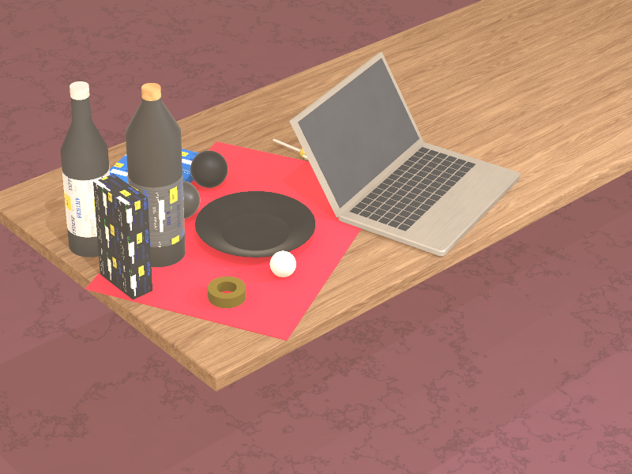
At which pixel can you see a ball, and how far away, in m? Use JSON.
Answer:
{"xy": [208, 169], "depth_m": 2.627}

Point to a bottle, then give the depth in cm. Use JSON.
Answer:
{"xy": [158, 174], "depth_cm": 236.5}

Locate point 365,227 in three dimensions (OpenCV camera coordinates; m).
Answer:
(0.084, -0.016, 2.563)

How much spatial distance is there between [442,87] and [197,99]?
4.949 ft

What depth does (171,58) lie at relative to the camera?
459.4 cm

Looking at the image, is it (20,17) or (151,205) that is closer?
(151,205)

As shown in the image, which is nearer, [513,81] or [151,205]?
[151,205]

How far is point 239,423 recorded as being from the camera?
319.6 centimetres

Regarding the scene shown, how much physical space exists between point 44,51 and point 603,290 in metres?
1.957

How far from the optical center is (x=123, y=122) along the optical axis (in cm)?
426.5

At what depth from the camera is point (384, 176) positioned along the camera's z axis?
2.691m

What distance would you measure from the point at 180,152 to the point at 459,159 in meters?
0.599

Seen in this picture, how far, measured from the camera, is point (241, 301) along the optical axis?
2381mm

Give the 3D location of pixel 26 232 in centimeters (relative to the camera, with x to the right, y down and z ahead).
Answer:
(-49.3, -0.7, 255.0)

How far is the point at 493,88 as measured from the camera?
118.24 inches

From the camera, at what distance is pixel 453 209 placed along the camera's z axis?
2.604 meters

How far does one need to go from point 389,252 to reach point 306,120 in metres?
0.269

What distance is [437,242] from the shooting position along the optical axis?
8.266ft

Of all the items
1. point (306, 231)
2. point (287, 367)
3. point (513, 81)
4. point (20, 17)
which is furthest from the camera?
point (20, 17)
